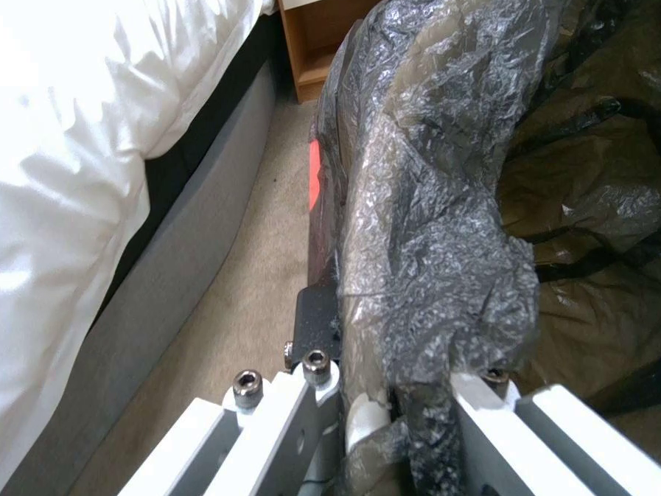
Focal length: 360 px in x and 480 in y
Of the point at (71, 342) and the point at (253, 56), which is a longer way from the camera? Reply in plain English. The point at (253, 56).
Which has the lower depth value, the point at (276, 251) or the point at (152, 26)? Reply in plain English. The point at (152, 26) sits closer.
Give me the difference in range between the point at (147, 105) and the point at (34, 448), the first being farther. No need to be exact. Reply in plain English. About 0.15 metres further away.
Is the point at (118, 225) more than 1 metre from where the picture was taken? No
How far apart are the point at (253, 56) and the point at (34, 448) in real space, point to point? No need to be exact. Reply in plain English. 0.84 metres
